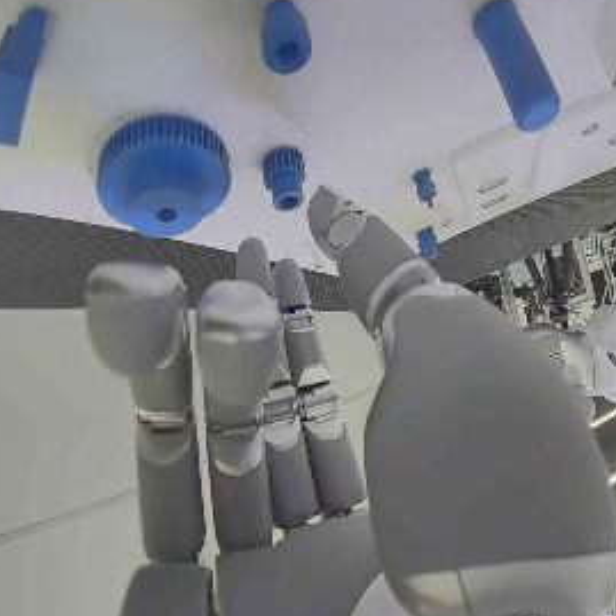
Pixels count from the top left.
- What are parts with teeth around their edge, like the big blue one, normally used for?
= transmitting rotation between parts
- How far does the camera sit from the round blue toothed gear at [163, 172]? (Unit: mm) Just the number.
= 119
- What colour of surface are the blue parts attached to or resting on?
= a white surface
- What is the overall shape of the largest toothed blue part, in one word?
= round
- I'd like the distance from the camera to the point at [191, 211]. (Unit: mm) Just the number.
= 140
